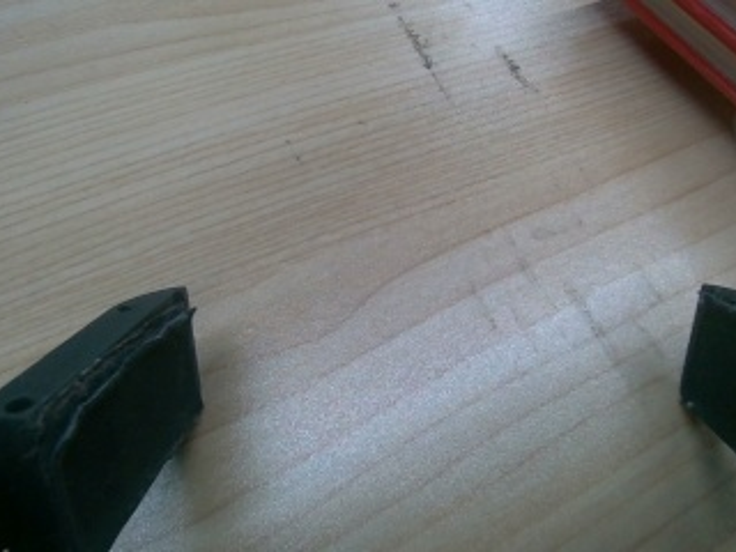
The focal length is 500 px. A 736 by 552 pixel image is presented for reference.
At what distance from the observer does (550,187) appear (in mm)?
115

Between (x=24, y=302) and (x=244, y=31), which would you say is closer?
(x=24, y=302)

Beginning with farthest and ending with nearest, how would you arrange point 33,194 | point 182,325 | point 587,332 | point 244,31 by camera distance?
point 244,31, point 33,194, point 587,332, point 182,325

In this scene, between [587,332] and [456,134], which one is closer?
[587,332]

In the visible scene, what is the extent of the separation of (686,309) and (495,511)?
0.058 m

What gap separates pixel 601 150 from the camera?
0.120 metres

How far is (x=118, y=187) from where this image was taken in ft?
0.394

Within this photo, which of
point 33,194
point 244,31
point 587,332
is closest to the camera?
point 587,332

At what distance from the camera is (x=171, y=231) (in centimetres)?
11.4

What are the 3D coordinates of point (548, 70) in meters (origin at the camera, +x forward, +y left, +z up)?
(0.132, -0.049, 0.056)

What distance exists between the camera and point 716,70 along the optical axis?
0.368ft

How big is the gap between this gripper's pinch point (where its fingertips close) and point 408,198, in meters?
0.025

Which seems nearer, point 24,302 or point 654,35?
point 24,302

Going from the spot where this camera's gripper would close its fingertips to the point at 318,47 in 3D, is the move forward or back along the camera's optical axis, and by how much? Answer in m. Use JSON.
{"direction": "forward", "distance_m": 0.027}

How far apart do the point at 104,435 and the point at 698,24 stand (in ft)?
0.468

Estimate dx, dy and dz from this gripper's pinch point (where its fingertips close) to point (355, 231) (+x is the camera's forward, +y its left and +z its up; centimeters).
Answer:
(0.0, 1.7, 1.7)

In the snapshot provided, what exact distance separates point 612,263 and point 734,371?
38mm

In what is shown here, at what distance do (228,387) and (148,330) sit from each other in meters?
0.029

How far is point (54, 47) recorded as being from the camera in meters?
0.142

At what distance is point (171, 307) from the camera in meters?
0.079

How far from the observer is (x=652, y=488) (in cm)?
8.7

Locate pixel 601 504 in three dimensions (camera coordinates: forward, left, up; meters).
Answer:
(0.086, -0.041, -0.040)

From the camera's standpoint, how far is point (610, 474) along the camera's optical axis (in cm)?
8.8

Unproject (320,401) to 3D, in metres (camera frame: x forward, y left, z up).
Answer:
(0.096, 0.009, -0.024)

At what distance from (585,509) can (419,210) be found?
6.8 centimetres

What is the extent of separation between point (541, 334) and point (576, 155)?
4.8cm

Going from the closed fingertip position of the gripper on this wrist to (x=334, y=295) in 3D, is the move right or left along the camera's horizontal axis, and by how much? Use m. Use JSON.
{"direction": "left", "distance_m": 0.022}
